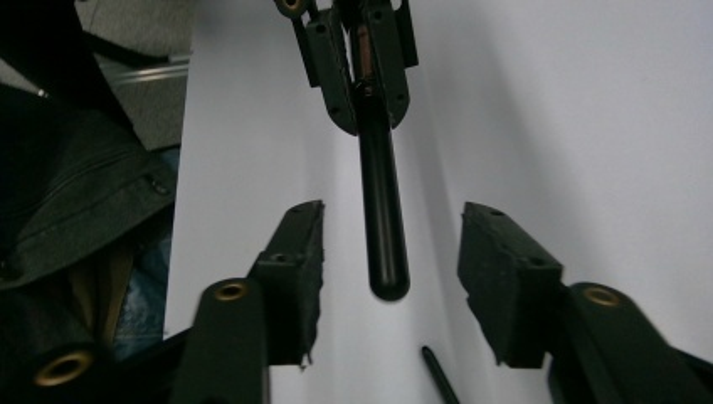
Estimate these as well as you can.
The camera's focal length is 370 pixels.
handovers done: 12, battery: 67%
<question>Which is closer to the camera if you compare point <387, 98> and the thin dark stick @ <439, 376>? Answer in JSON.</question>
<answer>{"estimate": "point <387, 98>"}</answer>
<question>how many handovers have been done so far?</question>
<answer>12 handovers have been done.</answer>
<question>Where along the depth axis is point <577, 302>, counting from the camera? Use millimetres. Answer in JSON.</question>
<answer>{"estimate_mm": 65}</answer>
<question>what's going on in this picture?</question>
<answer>a black gripper at the top holds a dark rounded rod over a white surface, between the open jaws of the camera's own gripper.</answer>
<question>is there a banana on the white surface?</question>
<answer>no, there isn't.</answer>
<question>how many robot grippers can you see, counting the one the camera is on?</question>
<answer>there are two grippers in view.</answer>
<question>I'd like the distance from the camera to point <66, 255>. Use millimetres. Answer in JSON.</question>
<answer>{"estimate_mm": 268}</answer>
